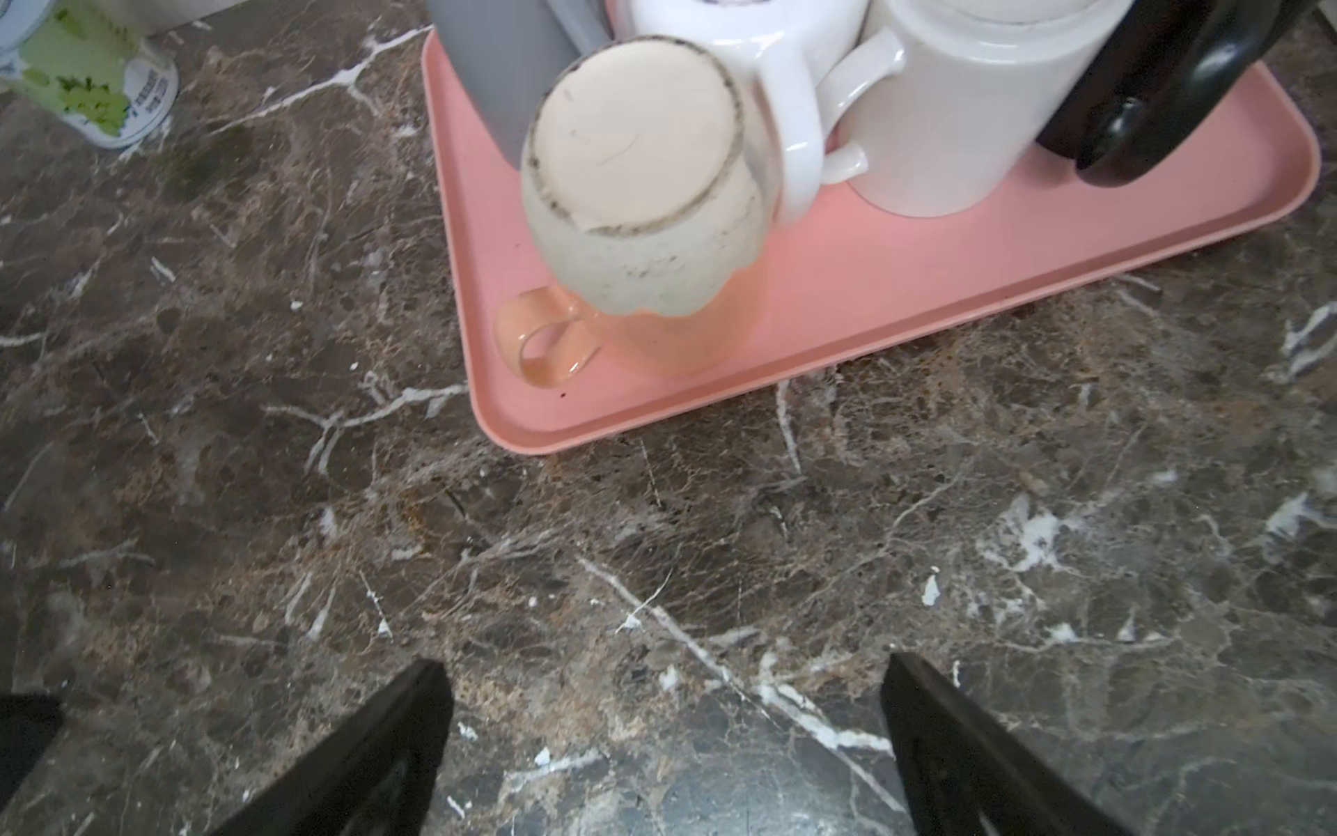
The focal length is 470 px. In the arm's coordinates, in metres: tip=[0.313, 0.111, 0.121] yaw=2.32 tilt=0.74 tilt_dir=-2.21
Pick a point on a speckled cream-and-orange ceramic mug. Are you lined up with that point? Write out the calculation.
Speckled cream-and-orange ceramic mug: at (636, 189)
Going straight down, the gripper lands at: (707, 609)
Error right in the image ≈ -0.010 m
Error up in the image ≈ 0.121 m
Image right, in the arm's axes = (cos(yaw), sin(yaw)) = (cos(2.32), sin(2.32)) = (-0.681, 0.732)
Image up, in the arm's axes = (-sin(yaw), cos(yaw)) = (-0.732, -0.681)
Move = error right * image right + error up * image up = -0.010 * (-0.681, 0.732) + 0.121 * (-0.732, -0.681) = (-0.082, -0.090) m
Goal = tip + move = (0.313, 0.111) + (-0.082, -0.090) = (0.231, 0.021) m
Length of the move = sqrt((-0.082)^2 + (-0.090)^2) = 0.122 m
Lined up (within 0.02 m)? 0.122 >= 0.02, so no
